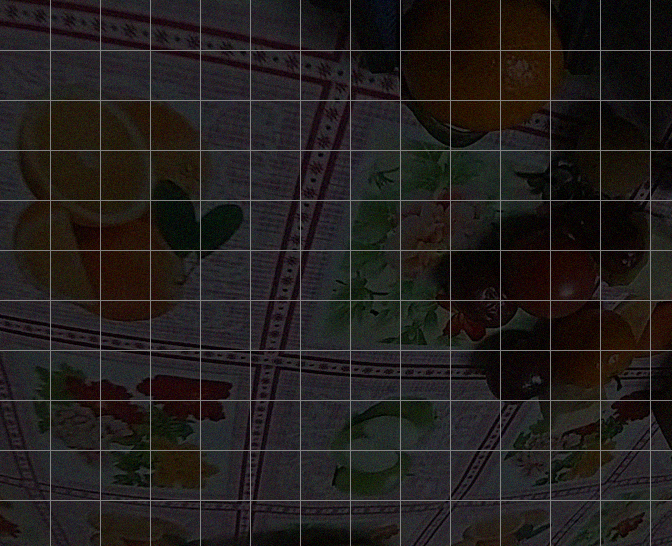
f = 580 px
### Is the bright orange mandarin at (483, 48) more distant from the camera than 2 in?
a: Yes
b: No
a

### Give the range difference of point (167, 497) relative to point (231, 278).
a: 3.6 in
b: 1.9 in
a

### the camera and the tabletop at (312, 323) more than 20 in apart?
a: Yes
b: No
b

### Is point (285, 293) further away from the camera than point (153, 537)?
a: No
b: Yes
a

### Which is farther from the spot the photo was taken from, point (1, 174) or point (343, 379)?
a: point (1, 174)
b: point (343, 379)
b

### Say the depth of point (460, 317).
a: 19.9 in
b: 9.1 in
b

